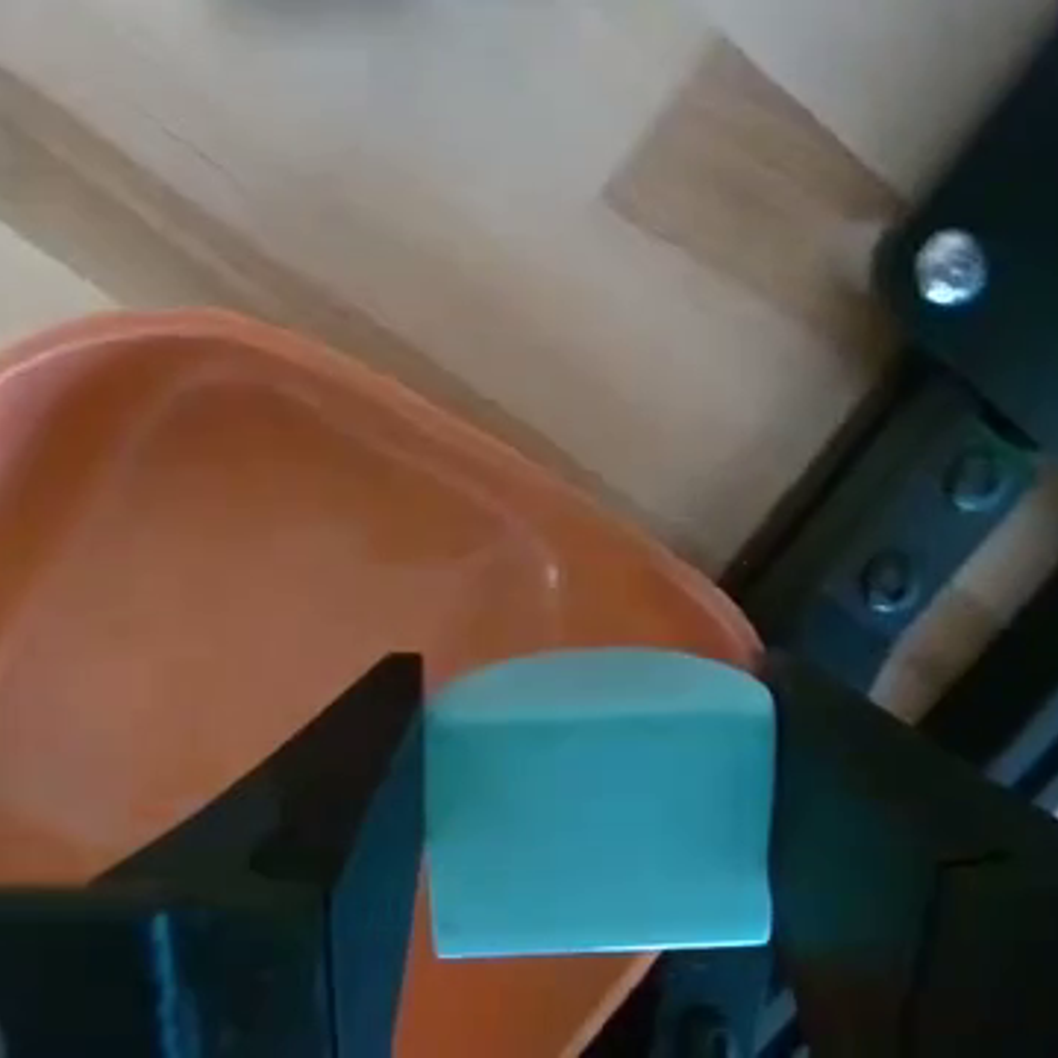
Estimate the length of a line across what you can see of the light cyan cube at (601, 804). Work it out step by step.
Actual size ≈ 3.0 cm
Edges: (601, 650), (601, 950)
Size in pixels = 950 − 650 = 300 px
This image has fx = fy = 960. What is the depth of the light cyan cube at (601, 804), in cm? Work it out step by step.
Depth = focal length × actual size / size in pixels = 960 × 3.0 / 300 = 9.6 cm
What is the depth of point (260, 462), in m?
0.16
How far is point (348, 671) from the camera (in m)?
0.17
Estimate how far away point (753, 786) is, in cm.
9.0
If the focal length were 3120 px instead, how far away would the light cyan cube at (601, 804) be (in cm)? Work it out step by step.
Depth = focal length × actual size / size in pixels = 3120 × 3.0 / 300 = 31.2 cm
